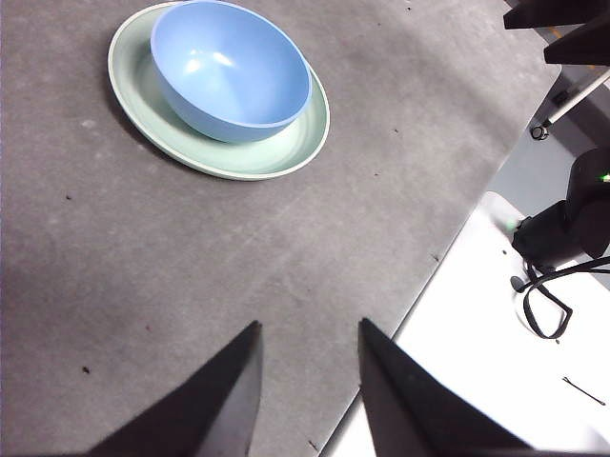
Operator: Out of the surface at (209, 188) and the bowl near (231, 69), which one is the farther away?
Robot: bowl near (231, 69)
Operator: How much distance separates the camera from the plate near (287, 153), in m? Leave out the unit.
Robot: 0.413
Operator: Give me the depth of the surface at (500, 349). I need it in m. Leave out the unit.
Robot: 0.421
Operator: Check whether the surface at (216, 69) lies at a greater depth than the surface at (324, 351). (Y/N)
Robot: Y.
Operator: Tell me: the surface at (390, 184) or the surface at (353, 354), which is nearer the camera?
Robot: surface at (353, 354)
